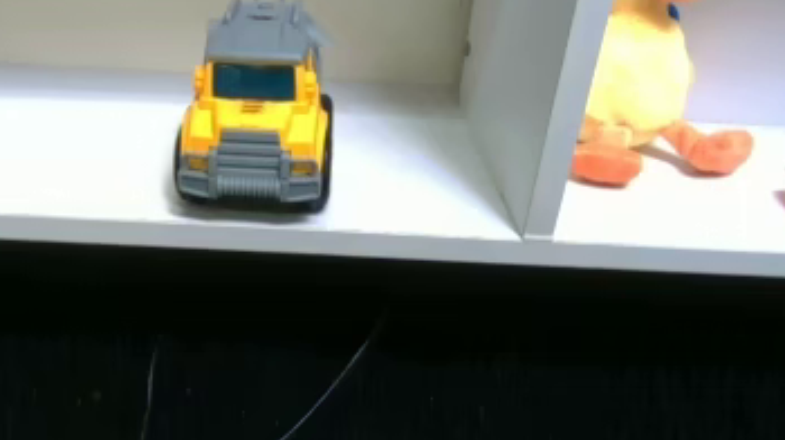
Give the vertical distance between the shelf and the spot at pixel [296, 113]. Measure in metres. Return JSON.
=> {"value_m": 0.044}
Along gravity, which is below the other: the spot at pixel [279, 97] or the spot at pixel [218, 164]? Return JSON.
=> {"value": "spot at pixel [218, 164]"}
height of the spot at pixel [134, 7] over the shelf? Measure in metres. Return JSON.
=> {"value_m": 0.036}
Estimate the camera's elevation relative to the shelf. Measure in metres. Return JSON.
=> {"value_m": 0.144}
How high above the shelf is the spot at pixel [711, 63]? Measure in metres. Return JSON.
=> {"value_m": 0.030}
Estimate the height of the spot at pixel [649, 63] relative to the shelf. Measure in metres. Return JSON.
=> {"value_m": 0.047}
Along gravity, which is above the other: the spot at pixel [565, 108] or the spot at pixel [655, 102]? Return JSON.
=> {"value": "spot at pixel [565, 108]"}
